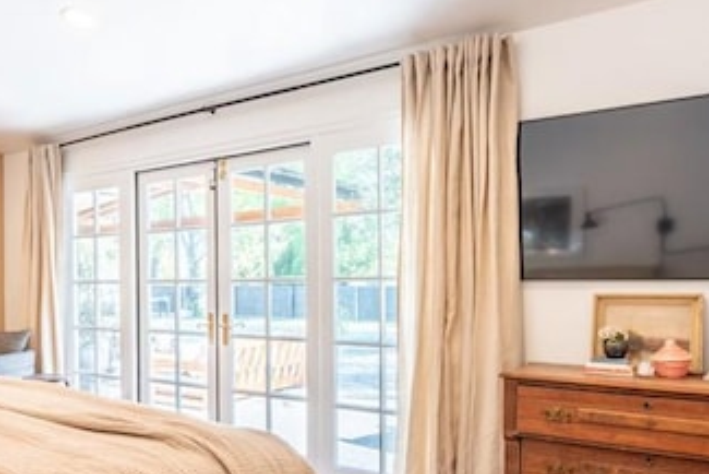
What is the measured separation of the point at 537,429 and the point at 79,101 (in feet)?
11.1

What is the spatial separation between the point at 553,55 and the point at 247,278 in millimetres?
2005

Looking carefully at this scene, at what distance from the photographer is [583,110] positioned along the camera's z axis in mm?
3096

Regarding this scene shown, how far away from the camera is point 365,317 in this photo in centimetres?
351

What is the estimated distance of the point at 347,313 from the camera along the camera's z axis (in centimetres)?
356

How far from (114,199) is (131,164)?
1.08ft

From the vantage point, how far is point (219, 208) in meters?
4.01

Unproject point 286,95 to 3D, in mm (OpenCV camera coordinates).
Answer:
(-424, -831, 3793)

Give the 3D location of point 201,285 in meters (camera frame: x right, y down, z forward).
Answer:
(-1.03, 0.32, 4.08)

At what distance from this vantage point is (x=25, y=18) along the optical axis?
3.14 m

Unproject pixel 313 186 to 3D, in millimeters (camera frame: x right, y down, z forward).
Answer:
(-260, -281, 3674)

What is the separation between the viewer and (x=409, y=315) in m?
3.30

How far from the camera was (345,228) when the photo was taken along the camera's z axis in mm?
3594

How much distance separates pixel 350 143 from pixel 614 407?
186 cm

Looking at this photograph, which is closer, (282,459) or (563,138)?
(282,459)

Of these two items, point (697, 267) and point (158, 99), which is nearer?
point (697, 267)

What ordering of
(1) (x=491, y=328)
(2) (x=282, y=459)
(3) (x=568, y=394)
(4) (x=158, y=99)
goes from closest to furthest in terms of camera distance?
(2) (x=282, y=459), (3) (x=568, y=394), (1) (x=491, y=328), (4) (x=158, y=99)

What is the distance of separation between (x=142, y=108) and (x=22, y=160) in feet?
5.09

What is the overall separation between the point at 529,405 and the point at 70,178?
378cm

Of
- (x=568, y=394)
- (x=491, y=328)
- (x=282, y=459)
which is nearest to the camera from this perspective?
(x=282, y=459)

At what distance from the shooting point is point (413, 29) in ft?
10.6

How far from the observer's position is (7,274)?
5020 millimetres

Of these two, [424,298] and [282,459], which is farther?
[424,298]
